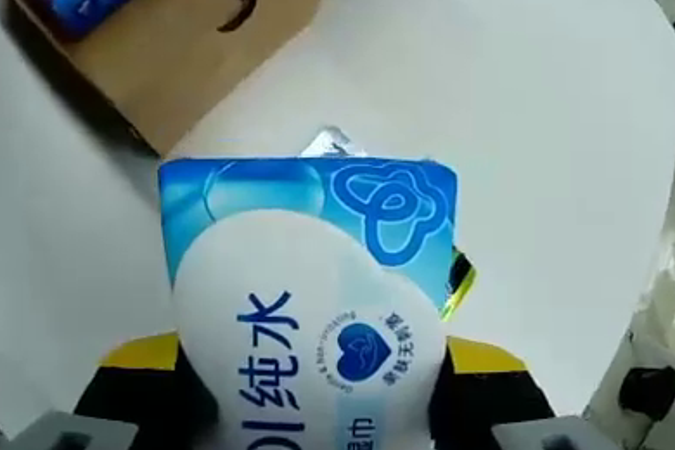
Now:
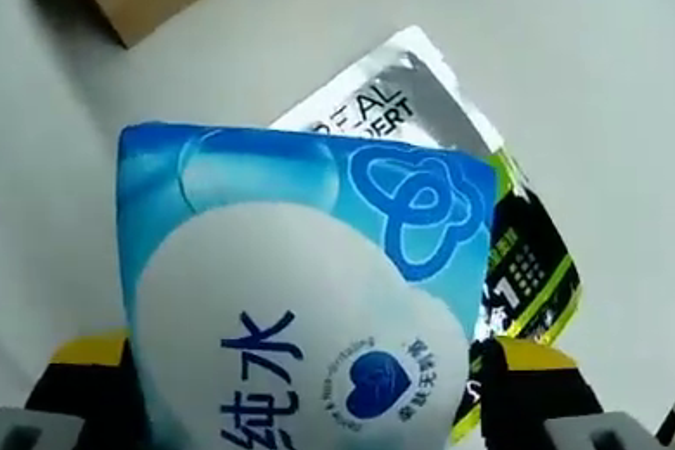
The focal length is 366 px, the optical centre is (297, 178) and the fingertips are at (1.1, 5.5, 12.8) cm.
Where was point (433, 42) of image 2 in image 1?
[371, 126]
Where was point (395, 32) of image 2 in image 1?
[337, 122]
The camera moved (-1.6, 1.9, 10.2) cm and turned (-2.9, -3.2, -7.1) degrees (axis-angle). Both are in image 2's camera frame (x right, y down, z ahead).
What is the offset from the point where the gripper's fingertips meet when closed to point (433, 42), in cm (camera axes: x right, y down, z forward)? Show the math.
Match in image 1: (371, 126)
Lens distortion: too large to triangulate
Depth ≈ 15.0 cm
Right of the camera ≈ 6.2 cm
Down from the camera ≈ -6.2 cm
From the fingertips = (right, down, depth) − fingertips = (6.2, -6.2, 15.0) − (1.1, 5.5, 12.8) = (5.1, -11.7, 2.2) cm
Would closing now pinch that exact spot? no
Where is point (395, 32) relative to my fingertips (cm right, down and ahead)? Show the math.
Match in image 1: (337, 122)
Lens distortion: too large to triangulate
Depth ≈ 14.8 cm
Right of the camera ≈ 4.3 cm
Down from the camera ≈ -6.5 cm
From the fingertips = (right, down, depth) − fingertips = (4.3, -6.5, 14.8) − (1.1, 5.5, 12.8) = (3.2, -12.0, 2.0) cm
Would closing now pinch that exact spot? no
